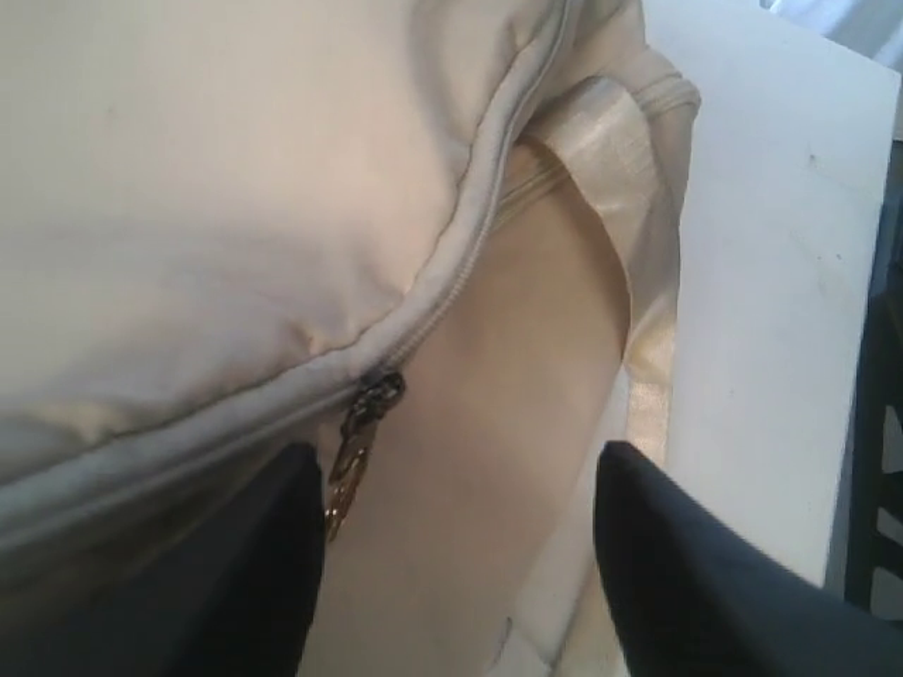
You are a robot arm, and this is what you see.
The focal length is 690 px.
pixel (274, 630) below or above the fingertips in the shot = Below.
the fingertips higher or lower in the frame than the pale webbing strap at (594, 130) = Lower.
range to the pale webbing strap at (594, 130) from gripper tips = 150 mm.
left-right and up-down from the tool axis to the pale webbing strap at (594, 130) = Right 46 mm; up 46 mm.
